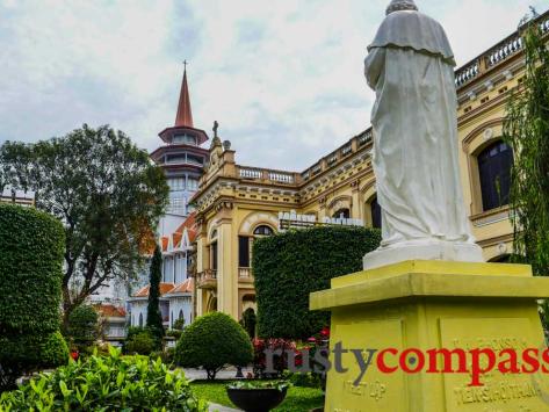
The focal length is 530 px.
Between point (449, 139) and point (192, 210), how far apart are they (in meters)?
48.7

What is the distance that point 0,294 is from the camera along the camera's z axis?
30.5 ft

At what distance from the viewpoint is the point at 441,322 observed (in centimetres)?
276

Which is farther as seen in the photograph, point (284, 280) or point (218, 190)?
point (218, 190)

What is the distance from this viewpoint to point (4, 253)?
9.47m

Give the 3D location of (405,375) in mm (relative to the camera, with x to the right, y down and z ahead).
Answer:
(676, 874, 2726)

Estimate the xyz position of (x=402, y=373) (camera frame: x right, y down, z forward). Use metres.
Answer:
(0.66, 0.87, 2.75)

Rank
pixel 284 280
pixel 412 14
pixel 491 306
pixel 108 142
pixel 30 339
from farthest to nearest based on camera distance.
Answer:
pixel 108 142 → pixel 284 280 → pixel 30 339 → pixel 412 14 → pixel 491 306

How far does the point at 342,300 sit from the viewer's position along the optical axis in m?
3.18

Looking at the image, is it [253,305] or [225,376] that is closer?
[225,376]

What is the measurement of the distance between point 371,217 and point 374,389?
18198 mm

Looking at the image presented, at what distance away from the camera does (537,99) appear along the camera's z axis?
7.66 metres

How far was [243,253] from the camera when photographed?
25.1 meters

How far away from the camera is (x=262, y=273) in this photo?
14780 millimetres

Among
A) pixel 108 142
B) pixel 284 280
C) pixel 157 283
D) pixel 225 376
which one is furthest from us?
pixel 157 283

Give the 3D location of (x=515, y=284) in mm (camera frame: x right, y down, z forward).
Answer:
(1344, 440, 2947)

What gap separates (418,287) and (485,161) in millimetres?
14123

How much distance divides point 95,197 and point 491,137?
1508 centimetres

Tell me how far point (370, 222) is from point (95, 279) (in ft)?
40.1

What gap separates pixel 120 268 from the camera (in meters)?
23.1

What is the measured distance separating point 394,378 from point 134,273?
2145 cm

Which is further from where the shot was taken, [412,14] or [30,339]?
[30,339]

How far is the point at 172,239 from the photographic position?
147 feet
